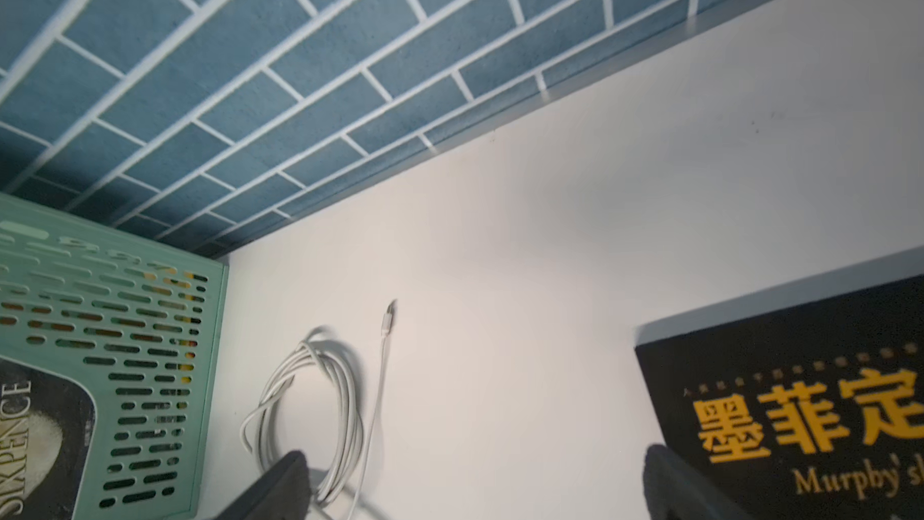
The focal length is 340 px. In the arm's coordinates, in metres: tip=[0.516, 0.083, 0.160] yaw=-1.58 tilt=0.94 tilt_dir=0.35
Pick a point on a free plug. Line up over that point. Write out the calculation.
Free plug: at (388, 316)
Where the gripper would land: (568, 435)
Error right in the image ≈ -0.147 m
Error up in the image ≈ 0.086 m
Image right, in the arm's axes = (cos(yaw), sin(yaw)) = (cos(-1.58), sin(-1.58)) = (-0.009, -1.000)
Image up, in the arm's axes = (-sin(yaw), cos(yaw)) = (1.000, -0.009)
Move = error right · image right + error up · image up = -0.147 · (-0.009, -1.000) + 0.086 · (1.000, -0.009) = (0.087, 0.146) m
Target = tip + move = (0.516, 0.083) + (0.087, 0.146) = (0.603, 0.229) m
Distance to move = √(0.087² + 0.146²) = 0.170 m
Lined up to begin with (within 0.02 m)? 0.170 ≥ 0.02, so no
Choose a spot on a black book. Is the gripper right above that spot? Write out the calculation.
Black book: at (819, 425)
Where the gripper would land: (568, 435)
Error right in the image ≈ 0.121 m
Error up in the image ≈ 0.008 m
Image right, in the arm's axes = (cos(yaw), sin(yaw)) = (cos(-1.58), sin(-1.58)) = (-0.009, -1.000)
Image up, in the arm's axes = (-sin(yaw), cos(yaw)) = (1.000, -0.009)
Move = error right · image right + error up · image up = 0.121 · (-0.009, -1.000) + 0.008 · (1.000, -0.009) = (0.007, -0.121) m
Target = tip + move = (0.516, 0.083) + (0.007, -0.121) = (0.523, -0.038) m
Distance to move = √(0.007² + (-0.121)²) = 0.121 m
Lined up (within 0.02 m)? 0.121 ≥ 0.02, so no
